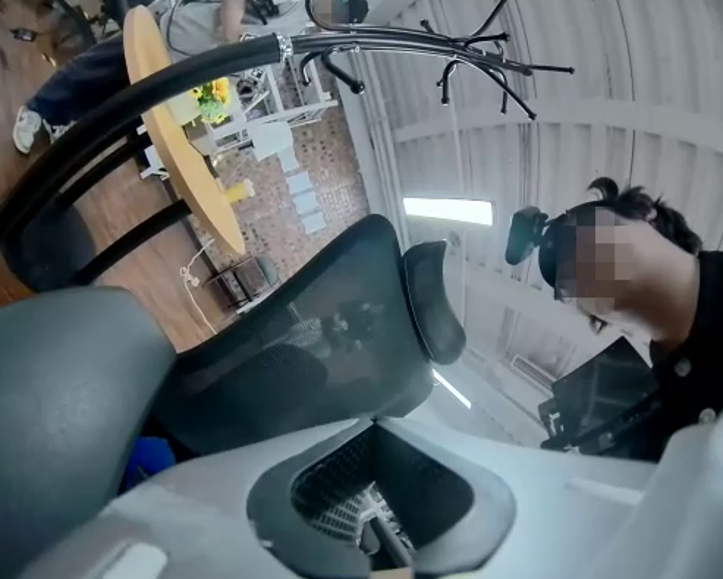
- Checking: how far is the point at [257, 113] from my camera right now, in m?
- 1.90 m
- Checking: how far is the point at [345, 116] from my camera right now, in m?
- 2.51 m
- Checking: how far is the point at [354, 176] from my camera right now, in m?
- 2.83 m
